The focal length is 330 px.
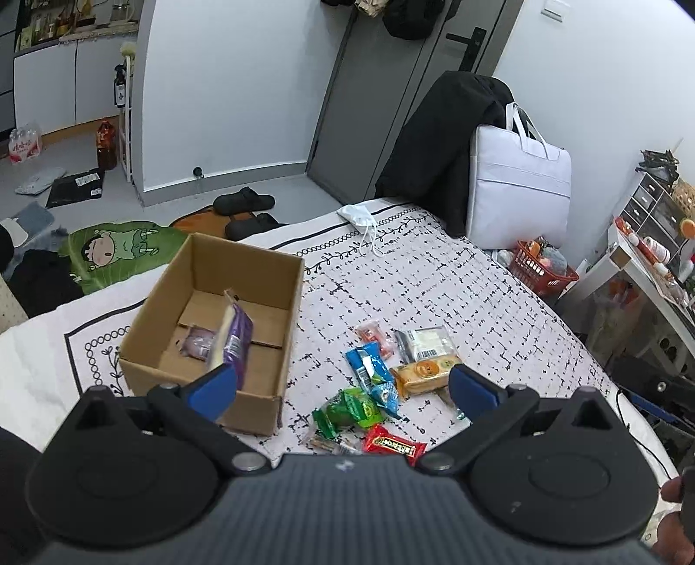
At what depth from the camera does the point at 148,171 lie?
1108 mm

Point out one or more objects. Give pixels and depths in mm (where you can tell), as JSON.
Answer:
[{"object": "red basket", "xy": [543, 265], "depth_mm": 613}, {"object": "white mask", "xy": [356, 215], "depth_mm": 609}, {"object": "purple snack pack", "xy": [237, 335], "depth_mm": 342}, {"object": "desk", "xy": [643, 265]}, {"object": "white bag", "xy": [517, 183], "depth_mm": 646}, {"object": "open cardboard box", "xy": [243, 270], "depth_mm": 405}]

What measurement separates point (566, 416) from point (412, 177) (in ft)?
2.235

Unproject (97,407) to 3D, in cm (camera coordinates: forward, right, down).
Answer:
(6.8, -7.1, 3.4)

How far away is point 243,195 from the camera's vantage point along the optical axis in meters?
1.295

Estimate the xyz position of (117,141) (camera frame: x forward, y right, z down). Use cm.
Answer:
(123.7, -117.8, -76.9)

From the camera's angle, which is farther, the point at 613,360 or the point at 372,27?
the point at 372,27

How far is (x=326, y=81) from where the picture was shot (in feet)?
4.518

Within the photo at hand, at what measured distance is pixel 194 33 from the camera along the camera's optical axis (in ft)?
2.666

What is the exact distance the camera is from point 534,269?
0.637m

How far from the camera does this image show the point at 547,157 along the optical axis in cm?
66.0

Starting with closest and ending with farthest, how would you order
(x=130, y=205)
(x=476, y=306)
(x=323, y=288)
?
(x=323, y=288) → (x=476, y=306) → (x=130, y=205)

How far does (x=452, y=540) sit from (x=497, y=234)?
2.477 ft

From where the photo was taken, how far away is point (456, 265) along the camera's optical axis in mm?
620

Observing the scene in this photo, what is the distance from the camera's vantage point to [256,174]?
1.512 meters

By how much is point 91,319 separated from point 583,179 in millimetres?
1245

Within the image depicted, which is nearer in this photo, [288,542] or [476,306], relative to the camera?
[288,542]

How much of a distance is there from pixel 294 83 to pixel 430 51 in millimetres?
644
